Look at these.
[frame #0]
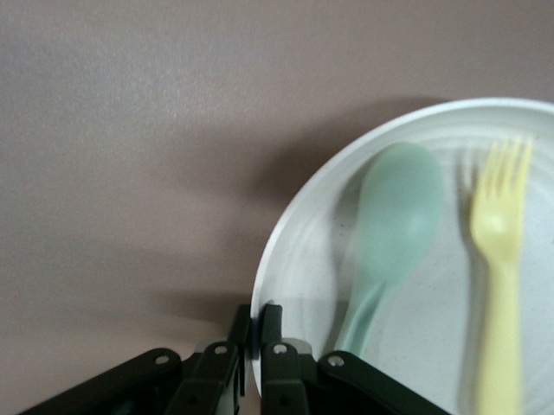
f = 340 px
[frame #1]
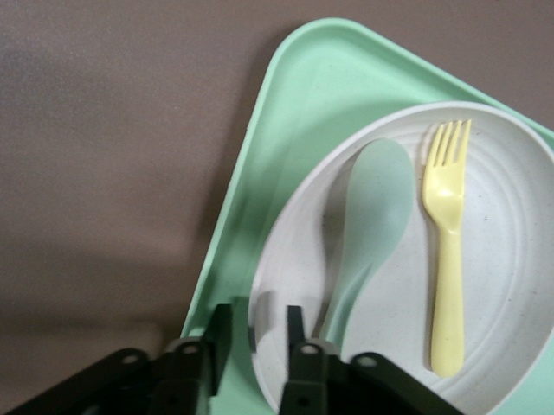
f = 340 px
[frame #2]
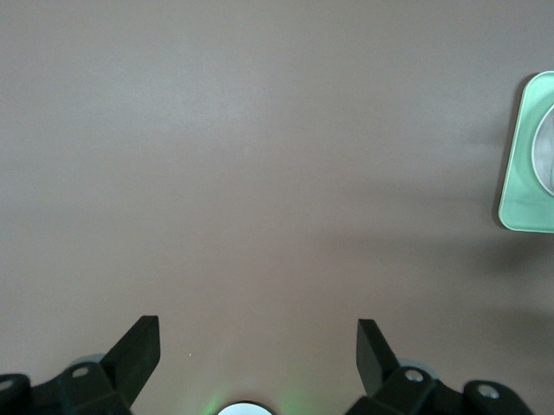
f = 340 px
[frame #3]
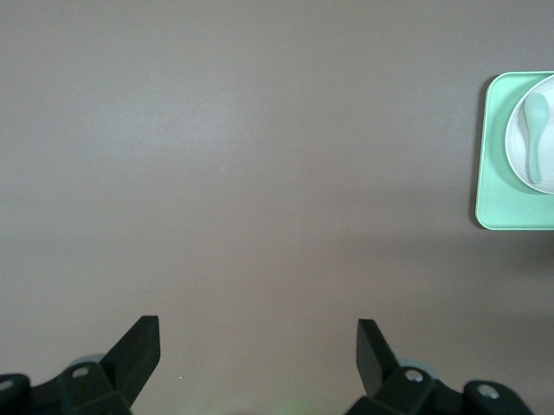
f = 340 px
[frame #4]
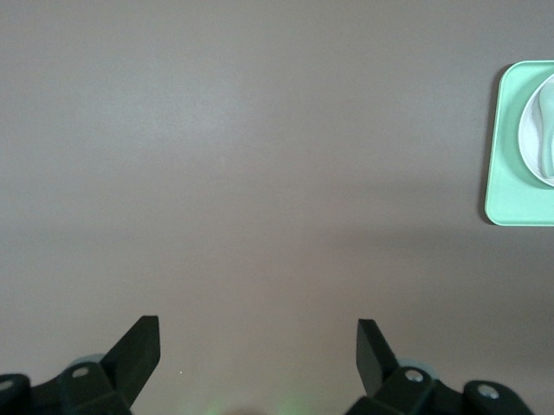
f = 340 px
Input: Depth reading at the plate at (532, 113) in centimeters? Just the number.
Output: 53.0
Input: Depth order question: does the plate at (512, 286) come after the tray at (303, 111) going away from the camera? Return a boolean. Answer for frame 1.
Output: true
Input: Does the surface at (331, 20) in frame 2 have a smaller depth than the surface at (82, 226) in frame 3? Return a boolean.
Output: true
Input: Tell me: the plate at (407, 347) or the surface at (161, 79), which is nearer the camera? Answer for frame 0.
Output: surface at (161, 79)
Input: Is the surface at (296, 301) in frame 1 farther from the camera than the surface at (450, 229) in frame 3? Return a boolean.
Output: false
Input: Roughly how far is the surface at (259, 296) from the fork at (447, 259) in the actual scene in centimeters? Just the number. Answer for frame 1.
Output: 10.4
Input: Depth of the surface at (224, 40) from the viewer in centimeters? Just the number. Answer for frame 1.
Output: 14.7
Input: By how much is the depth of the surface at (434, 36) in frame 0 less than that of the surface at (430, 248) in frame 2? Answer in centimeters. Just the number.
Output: 46.6
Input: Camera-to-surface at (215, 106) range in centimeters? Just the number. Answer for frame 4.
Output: 56.8
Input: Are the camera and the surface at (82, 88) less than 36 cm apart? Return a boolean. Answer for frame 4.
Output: false
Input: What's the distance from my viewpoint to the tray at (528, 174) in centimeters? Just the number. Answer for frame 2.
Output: 57.2
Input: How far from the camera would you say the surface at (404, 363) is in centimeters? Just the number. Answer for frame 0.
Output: 18.3
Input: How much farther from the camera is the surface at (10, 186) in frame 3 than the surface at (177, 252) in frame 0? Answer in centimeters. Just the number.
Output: 46.3
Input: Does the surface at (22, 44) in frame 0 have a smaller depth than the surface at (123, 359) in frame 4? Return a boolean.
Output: false
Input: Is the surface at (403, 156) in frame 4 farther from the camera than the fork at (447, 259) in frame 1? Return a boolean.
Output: true
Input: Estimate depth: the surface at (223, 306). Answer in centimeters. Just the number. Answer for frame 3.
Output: 64.5
